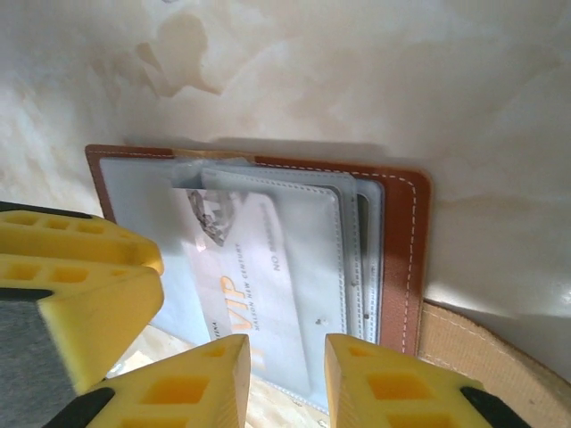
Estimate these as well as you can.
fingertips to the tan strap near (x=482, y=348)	0.056 m
